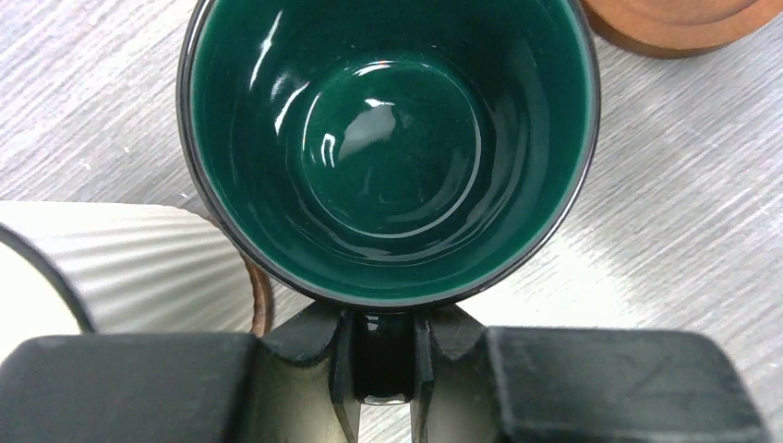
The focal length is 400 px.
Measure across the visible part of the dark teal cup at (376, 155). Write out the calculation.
True span: about 9.2 cm
Edge pixels: (186, 155), (591, 155)
Span in pixels = 591 - 186 = 405 px
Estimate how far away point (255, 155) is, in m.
0.117
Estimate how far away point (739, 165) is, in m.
0.179
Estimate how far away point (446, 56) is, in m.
0.131
